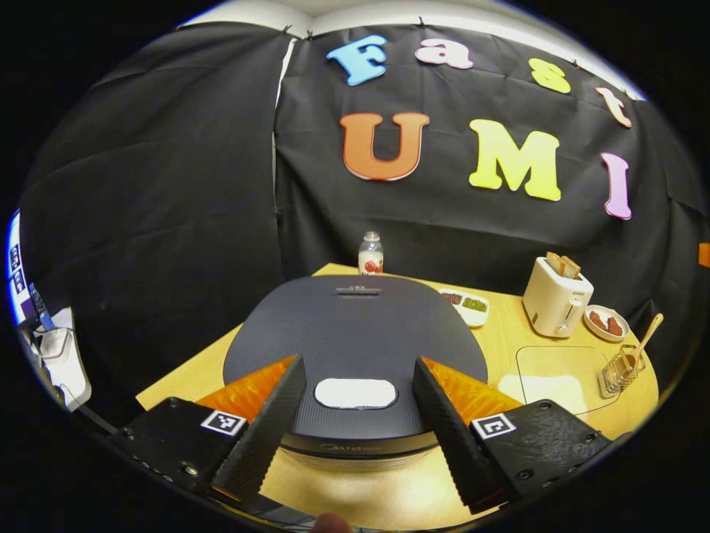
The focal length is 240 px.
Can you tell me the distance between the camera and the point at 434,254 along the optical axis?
2.418 ft

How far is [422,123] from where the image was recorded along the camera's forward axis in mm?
629

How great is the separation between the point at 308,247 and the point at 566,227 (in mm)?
950

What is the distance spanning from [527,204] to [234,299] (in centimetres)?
108.9

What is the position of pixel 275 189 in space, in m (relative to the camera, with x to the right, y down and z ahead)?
(-0.312, -0.338, 0.836)

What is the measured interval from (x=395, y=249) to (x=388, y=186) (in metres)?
0.241

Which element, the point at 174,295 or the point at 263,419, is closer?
the point at 263,419

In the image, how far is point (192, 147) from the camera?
0.525 metres

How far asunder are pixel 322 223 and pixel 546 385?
851 mm

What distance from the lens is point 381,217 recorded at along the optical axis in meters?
0.769

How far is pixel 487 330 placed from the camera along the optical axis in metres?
0.440

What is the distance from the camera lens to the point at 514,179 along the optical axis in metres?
0.579

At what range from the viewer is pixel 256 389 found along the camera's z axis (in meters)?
0.103

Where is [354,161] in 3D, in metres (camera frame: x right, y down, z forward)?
(-0.006, -0.416, 0.747)

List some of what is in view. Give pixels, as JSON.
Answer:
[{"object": "rice cooker", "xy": [355, 337]}]

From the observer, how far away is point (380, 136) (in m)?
0.692

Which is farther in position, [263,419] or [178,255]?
[178,255]

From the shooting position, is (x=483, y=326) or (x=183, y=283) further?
(x=183, y=283)
